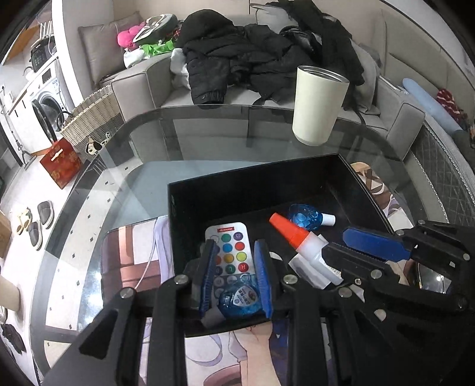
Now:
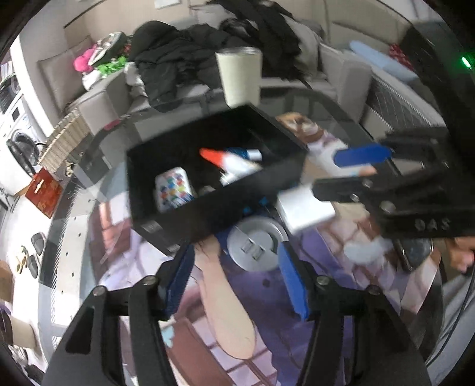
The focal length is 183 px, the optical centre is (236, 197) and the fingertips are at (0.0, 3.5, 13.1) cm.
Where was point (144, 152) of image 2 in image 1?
[196, 188]
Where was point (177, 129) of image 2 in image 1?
[241, 168]
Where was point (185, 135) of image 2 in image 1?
[251, 179]
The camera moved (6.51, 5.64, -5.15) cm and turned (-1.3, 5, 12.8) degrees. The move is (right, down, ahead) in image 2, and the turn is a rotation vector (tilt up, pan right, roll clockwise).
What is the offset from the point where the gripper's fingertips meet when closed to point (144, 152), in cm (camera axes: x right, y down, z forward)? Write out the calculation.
In image 1: (196, 188)
Lens distortion: too large to triangulate
Depth by eye ≈ 20.0 cm
Right of the camera ≈ -11.3 cm
Down from the camera ≈ -5.6 cm
Offset = (right, down, depth) - fingertips = (-11.3, -5.6, 20.0) - (0.0, 3.5, 13.1) = (-11.3, -9.1, 6.9) cm
Would closing now pinch that exact spot? no
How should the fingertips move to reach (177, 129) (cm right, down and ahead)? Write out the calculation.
In image 1: (241, 168)
Lens distortion: too large to triangulate
Depth by eye ≈ 20.2 cm
Right of the camera ≈ -7.1 cm
Down from the camera ≈ -8.3 cm
Offset = (right, down, depth) - fingertips = (-7.1, -8.3, 20.2) - (0.0, 3.5, 13.1) = (-7.1, -11.8, 7.1) cm
Would closing now pinch that exact spot? no
